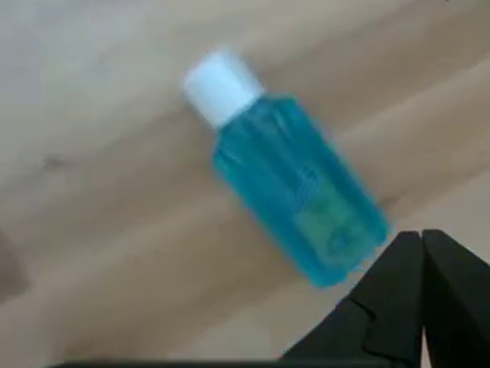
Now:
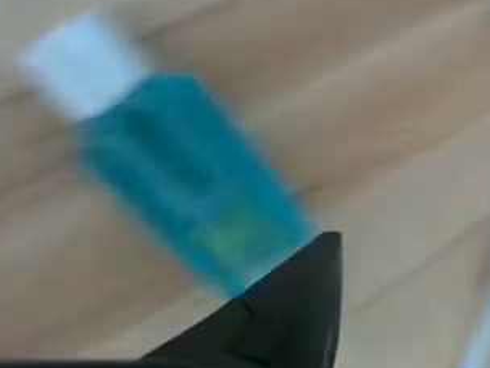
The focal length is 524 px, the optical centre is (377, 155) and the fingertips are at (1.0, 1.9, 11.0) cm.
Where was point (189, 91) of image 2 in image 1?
[293, 107]
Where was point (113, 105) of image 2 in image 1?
[239, 116]
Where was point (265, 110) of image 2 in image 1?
[351, 133]
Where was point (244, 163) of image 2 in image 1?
[335, 168]
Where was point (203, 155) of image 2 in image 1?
[304, 159]
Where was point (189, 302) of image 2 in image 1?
[291, 293]
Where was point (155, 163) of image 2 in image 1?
[269, 165]
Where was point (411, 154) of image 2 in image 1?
[473, 173]
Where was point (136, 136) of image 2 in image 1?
[255, 142]
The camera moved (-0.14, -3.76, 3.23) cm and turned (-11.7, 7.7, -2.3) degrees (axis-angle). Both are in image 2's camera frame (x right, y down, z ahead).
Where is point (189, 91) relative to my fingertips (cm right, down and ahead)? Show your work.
Same point in image 1: (293, 107)
Lens distortion: small
Corrected for the turn = (293, 107) rotated by (11.7, -7.7, 2.3) degrees = (218, -13)
Parallax in y = -13 - 91 = -104 px
Pixels from centre = -13 - 155 = -168 px
Depth = (focal length * move down - pixels from centre * move ahead) / parallax = (524 * (-3.76) - (-168) * 3.23) / (-104) = (-1970.24 - (-542.64)) / (-104) = -1427.6 / (-104) = 13.7 cm
Right of the camera = (x - centre x) * depth / focal length = (189 - 377) * 13.7 / 524 = -4.9 cm
Down from the camera = (y - centre y) * depth / focal length = (91 - 155) * 13.7 / 524 = -1.7 cm
Offset = (right, down, depth) - fingertips = (-4.9, -1.7, 13.7) - (1.0, 1.9, 11.0) = (-5.9, -3.6, 2.7) cm
Between the fingers? no
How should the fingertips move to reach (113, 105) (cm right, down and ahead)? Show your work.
Same point in image 1: (239, 116)
Lens distortion: small
Corrected for the turn = (239, 116) rotated by (11.7, -7.7, 2.3) degrees = (157, -7)
Parallax in y = -7 - 105 = -112 px
Pixels from centre = -7 - 155 = -162 px
Depth = (focal length * move down - pixels from centre * move ahead) / parallax = (524 * (-3.76) - (-162) * 3.23) / (-112) = (-1970.24 - (-523.26)) / (-112) = -1446.98 / (-112) = 12.9 cm
Right of the camera = (x - centre x) * depth / focal length = (113 - 377) * 12.9 / 524 = -6.5 cm
Down from the camera = (y - centre y) * depth / focal length = (105 - 155) * 12.9 / 524 = -1.2 cm
Offset = (right, down, depth) - fingertips = (-6.5, -1.2, 12.9) - (1.0, 1.9, 11.0) = (-7.5, -3.1, 1.9) cm
Between the fingers? no
